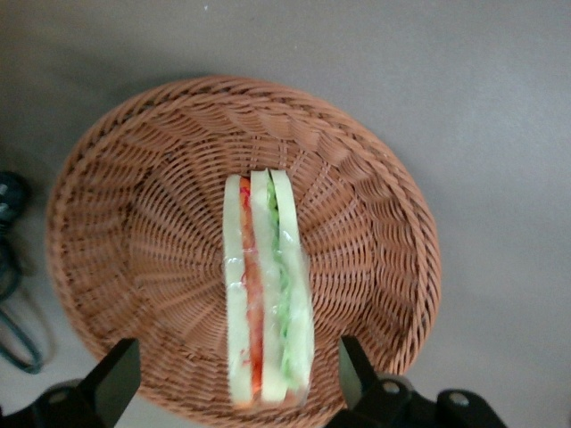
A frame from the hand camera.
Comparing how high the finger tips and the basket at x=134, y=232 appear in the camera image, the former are lower.
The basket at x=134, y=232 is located 18 cm from the end effector's fingertips.
